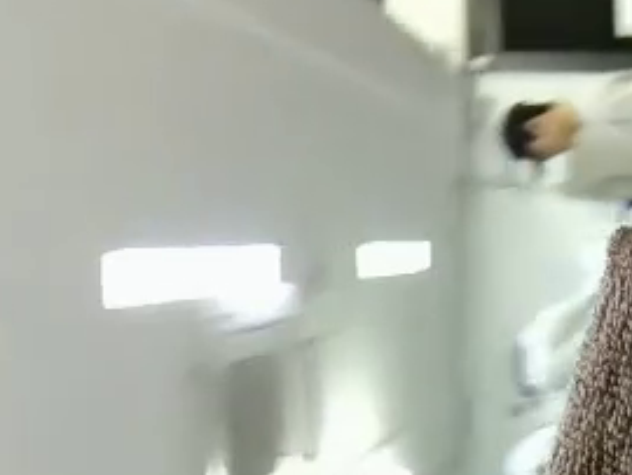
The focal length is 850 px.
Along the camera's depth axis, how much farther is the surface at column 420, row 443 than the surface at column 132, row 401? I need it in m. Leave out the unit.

2.51

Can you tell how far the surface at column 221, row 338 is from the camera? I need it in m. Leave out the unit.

3.08

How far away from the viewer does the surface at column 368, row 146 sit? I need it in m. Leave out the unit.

4.54

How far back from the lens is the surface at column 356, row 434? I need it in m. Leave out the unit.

4.19

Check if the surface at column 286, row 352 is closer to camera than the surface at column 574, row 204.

Yes

